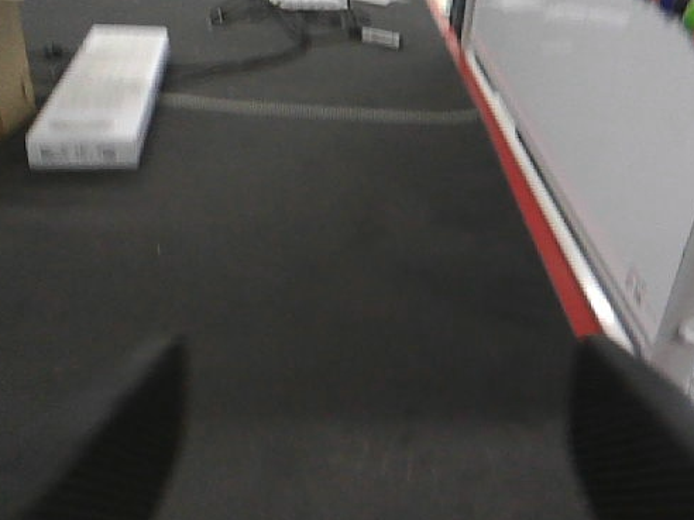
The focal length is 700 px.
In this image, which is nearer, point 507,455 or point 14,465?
point 14,465

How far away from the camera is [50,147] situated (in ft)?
3.188

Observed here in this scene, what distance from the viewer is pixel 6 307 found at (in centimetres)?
72.9

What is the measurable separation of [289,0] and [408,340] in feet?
4.812

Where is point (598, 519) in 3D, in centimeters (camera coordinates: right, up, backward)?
(4.0, -4.1, -11.2)

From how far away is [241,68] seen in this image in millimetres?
1425

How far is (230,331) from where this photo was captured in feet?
2.350

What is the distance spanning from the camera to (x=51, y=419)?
9.5 cm

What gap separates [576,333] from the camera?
28.62 inches

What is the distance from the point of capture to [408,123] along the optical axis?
122.3 centimetres

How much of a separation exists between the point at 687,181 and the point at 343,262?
39.3 centimetres

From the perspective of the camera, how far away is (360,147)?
1.122m

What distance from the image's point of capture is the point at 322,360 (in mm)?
687

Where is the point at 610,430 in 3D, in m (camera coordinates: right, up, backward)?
(0.040, -0.026, -0.107)

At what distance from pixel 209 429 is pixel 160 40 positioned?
975mm

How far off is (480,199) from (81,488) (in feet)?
3.066

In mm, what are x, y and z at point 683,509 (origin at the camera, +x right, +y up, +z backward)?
(41, -30, -86)

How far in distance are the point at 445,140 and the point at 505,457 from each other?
67.7 cm

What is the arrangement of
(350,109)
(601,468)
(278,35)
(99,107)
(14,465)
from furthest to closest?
(278,35), (350,109), (99,107), (601,468), (14,465)

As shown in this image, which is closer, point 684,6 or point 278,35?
point 684,6

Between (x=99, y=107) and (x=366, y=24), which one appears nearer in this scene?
(x=99, y=107)

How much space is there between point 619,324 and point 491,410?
0.222m

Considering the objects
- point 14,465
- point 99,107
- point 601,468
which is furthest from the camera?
point 99,107
